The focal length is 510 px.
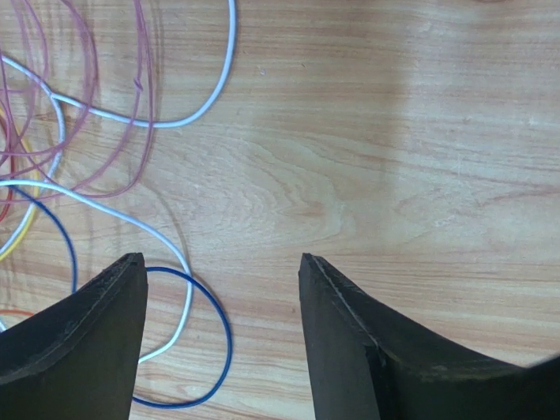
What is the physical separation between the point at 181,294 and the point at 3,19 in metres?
0.136

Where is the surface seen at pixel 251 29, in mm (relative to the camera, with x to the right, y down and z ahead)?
(-11, -65, 181)

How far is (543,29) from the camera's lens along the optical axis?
17.0 centimetres

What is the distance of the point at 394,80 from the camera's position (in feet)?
0.593

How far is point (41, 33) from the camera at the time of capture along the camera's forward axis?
19.2 centimetres

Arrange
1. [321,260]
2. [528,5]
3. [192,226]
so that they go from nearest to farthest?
[321,260], [528,5], [192,226]

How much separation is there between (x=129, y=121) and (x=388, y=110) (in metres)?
0.099

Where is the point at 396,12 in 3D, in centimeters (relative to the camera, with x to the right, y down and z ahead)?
(3.8, -6.6, 17.4)

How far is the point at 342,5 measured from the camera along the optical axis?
0.574 feet

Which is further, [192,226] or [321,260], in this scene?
[192,226]

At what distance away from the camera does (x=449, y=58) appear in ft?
0.577

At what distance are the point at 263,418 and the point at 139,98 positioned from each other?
0.154m

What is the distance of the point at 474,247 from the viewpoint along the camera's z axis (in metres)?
0.196

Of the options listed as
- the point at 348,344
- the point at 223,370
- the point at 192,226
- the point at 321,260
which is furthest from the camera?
the point at 223,370

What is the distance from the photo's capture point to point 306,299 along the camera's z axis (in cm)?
13.6

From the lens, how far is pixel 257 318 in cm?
21.9

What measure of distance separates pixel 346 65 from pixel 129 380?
0.410 feet

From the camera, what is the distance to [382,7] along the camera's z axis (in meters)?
0.174

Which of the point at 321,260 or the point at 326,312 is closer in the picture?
the point at 326,312

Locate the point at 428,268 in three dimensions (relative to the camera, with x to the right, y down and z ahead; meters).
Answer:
(0.056, 0.022, 0.201)

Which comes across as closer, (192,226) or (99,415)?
(99,415)

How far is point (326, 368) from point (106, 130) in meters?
0.139
